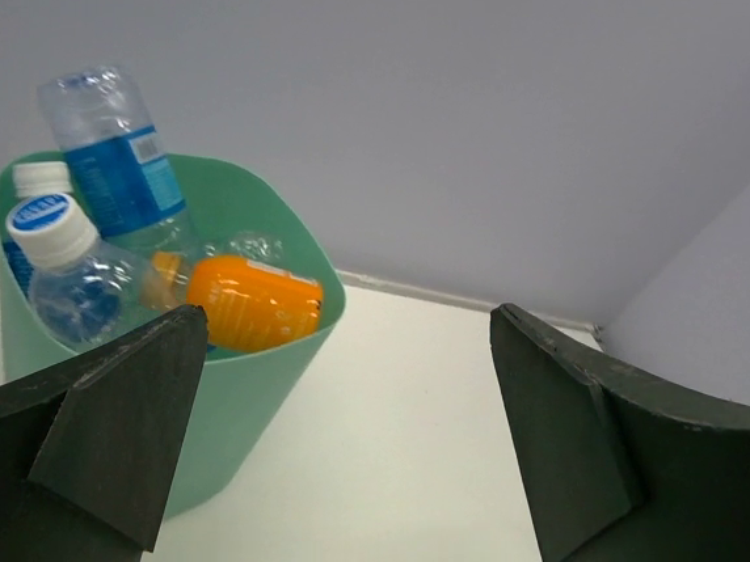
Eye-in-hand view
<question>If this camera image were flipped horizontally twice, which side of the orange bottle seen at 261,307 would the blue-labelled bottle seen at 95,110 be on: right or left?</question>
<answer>Left</answer>
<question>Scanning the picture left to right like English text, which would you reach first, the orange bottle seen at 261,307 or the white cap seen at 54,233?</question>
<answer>The white cap</answer>
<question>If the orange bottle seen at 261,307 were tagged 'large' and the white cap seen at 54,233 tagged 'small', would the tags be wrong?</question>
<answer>No</answer>
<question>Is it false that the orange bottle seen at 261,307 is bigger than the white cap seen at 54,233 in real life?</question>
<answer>No</answer>
